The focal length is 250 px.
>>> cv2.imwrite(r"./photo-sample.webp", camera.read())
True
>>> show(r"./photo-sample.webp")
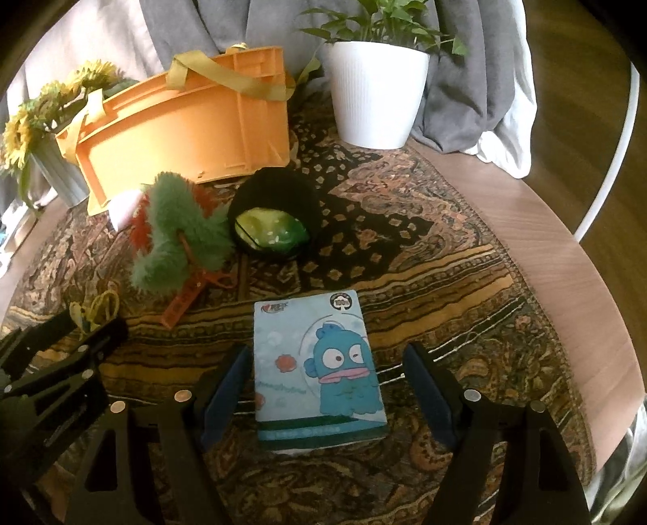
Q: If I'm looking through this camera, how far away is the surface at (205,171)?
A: Approx. 23.6 cm
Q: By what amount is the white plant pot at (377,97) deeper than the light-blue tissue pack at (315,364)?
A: Approx. 15.0 cm
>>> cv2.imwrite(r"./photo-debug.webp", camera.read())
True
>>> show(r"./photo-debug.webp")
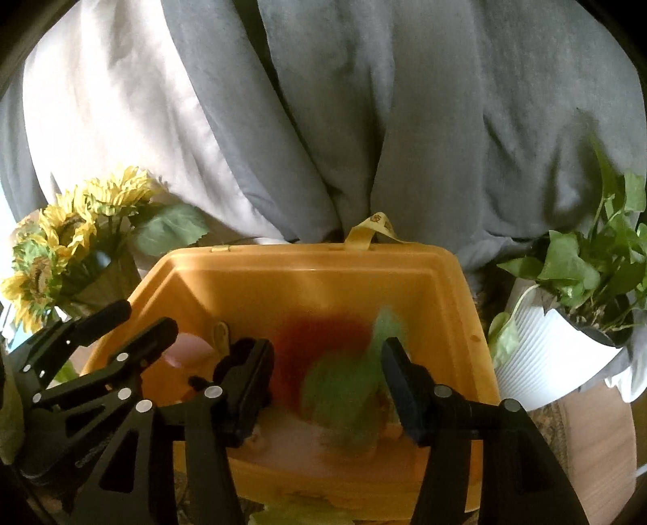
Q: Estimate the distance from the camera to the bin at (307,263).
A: Approx. 21.5 cm
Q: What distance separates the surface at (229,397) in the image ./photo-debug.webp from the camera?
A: Approx. 7.4 cm
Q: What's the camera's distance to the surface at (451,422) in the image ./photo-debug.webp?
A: Approx. 6.1 cm
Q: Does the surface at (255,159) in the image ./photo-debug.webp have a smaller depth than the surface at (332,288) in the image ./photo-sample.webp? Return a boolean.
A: False
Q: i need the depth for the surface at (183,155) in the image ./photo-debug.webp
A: Approx. 26.1 cm
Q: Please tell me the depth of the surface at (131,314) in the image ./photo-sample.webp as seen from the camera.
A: Approx. 13.9 cm
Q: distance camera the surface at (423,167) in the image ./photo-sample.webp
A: Approx. 28.0 cm
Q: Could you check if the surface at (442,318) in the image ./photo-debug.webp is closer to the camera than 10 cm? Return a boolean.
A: False
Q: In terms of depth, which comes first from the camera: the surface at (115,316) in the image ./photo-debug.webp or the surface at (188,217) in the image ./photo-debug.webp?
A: The surface at (115,316) in the image ./photo-debug.webp
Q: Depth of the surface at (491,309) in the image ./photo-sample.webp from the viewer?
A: Approx. 14.7 cm
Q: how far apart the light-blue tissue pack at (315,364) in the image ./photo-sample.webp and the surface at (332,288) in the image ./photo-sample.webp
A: Approx. 6.7 cm
